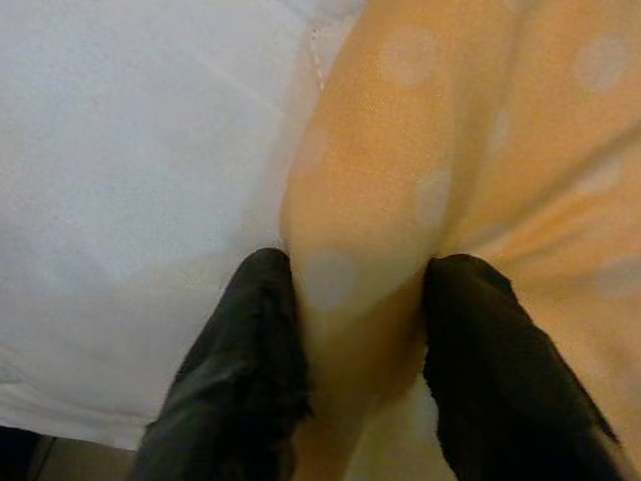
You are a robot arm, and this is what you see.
Can you tell if the point at <100, 103> is more than 5 cm away from the camera?
Yes
In this picture, how far from the camera is the point at <375, 386>?
8.6 cm
I'd like to know the distance between the point at <129, 426> and the point at <607, 271>.
13.1 cm
Depth of the point at <129, 426> from the viewer?
12.8 cm
If I'm looking through this camera, how far away is the point at <95, 132>?
9.6 cm
Estimate the distance from the camera to the point at <607, 271>.
10.3 cm
depth of the point at <145, 248>
10.0 cm
